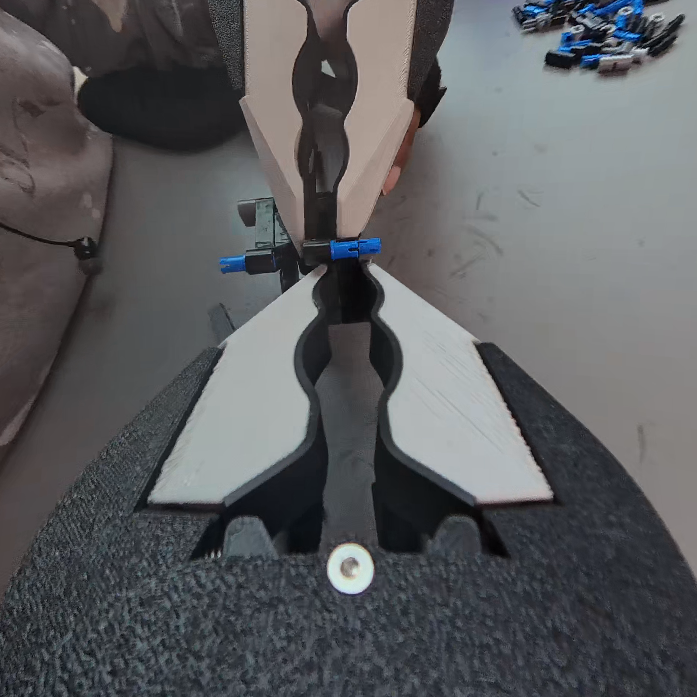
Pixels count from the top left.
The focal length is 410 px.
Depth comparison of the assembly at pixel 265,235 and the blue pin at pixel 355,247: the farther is the assembly.
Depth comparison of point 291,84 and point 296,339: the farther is point 291,84.
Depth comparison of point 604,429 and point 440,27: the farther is point 604,429.
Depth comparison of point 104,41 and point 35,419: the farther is point 104,41.
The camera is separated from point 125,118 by 30 cm.
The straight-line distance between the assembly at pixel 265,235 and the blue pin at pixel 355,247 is 4 cm.
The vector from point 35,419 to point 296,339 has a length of 21 cm.
